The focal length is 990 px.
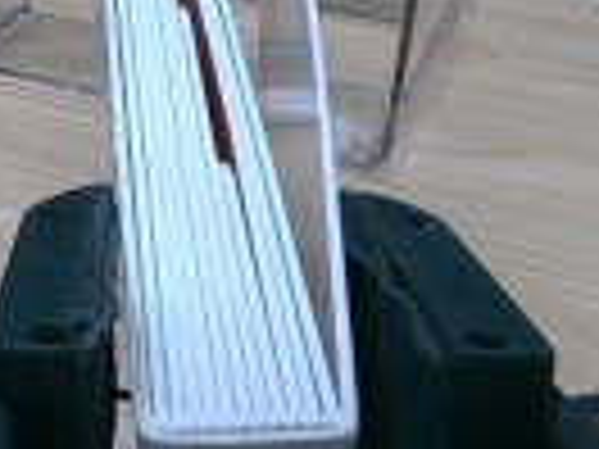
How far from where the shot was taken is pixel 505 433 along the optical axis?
78 mm

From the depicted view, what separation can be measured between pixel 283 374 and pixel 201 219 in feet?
0.069

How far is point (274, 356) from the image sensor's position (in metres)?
0.086

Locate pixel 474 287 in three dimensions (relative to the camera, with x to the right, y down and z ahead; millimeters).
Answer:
(14, 5, 86)

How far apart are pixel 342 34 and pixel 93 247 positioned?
1.031 ft

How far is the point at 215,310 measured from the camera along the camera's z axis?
89 millimetres

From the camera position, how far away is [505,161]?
12.96 inches

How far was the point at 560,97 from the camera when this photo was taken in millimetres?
363

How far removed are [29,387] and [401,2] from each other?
1.193 ft

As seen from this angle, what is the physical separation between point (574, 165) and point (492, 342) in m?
0.263

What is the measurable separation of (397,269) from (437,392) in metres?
0.016

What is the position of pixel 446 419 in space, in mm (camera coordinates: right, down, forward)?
(11, 15, 77)

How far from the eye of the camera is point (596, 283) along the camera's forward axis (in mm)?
285

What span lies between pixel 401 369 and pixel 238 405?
0.014 meters

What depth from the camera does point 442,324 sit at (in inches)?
3.15

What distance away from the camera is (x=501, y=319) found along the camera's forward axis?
8.1cm

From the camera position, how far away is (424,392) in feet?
0.261

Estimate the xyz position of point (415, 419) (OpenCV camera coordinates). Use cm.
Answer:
(0.9, 1.6, 8.1)
